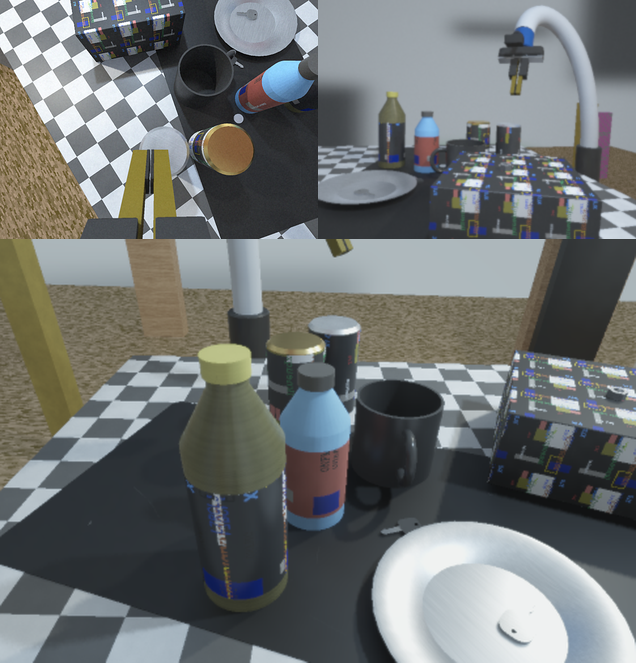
sensor-to-mug seen at <203, 74> distance (metres): 0.336
the can seen at <169, 143> to the bottle seen at <278, 85> straight line (metres): 0.177
farther object (the bottle seen at <278, 85> | the key seen at <236, 62>): key
the surface at <176, 106> depth (metres): 0.330
